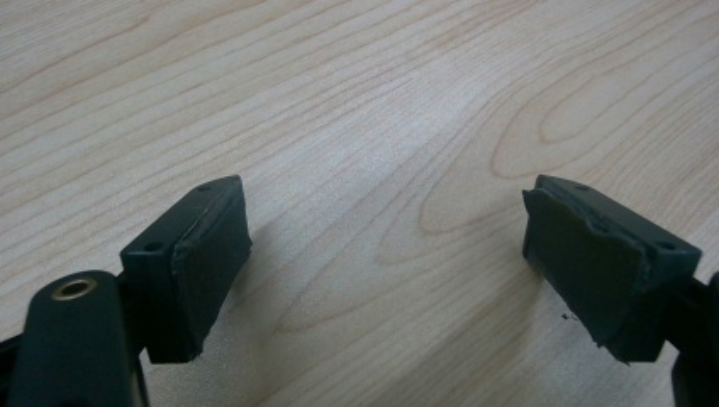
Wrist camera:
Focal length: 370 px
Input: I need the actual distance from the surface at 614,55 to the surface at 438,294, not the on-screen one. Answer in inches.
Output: approx 4.4 inches
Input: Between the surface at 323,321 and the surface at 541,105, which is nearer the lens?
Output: The surface at 323,321 is the nearer one.
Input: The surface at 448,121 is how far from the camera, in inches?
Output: I'd say 4.8 inches.
